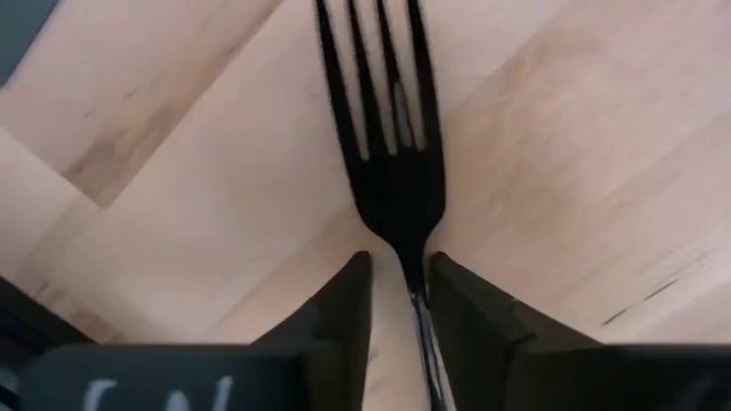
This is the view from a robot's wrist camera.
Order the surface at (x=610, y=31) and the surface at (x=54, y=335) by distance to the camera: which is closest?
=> surface at (x=610, y=31)
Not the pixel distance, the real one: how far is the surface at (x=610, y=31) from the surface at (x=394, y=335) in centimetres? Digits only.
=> 9.9
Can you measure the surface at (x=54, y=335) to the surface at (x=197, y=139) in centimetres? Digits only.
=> 7.6
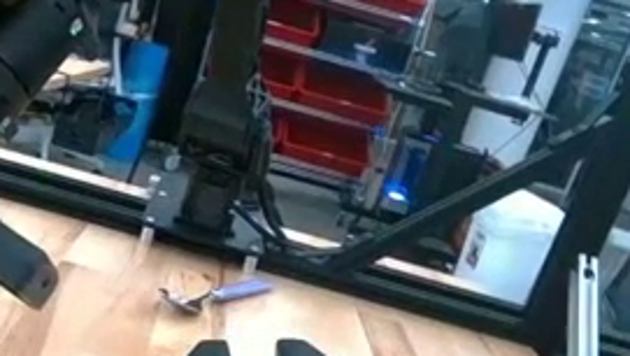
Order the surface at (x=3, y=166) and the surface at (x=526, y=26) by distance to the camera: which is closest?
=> surface at (x=3, y=166)
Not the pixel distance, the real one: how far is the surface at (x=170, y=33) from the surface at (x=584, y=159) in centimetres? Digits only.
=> 372.9
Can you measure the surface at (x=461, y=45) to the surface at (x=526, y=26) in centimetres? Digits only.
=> 34.5
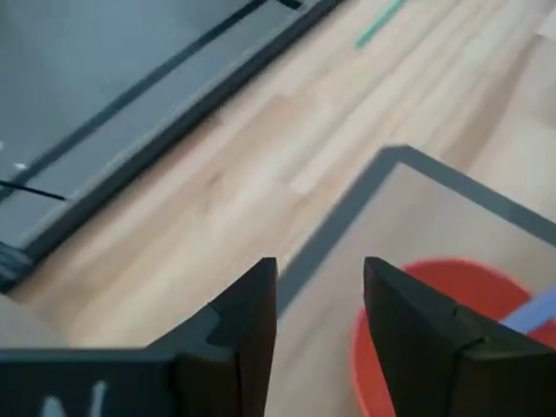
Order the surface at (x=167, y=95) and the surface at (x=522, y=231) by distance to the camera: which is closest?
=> surface at (x=522, y=231)
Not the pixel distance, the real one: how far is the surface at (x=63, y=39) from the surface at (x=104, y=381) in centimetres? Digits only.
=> 234.7
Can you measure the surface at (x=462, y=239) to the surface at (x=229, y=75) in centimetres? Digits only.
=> 32.3
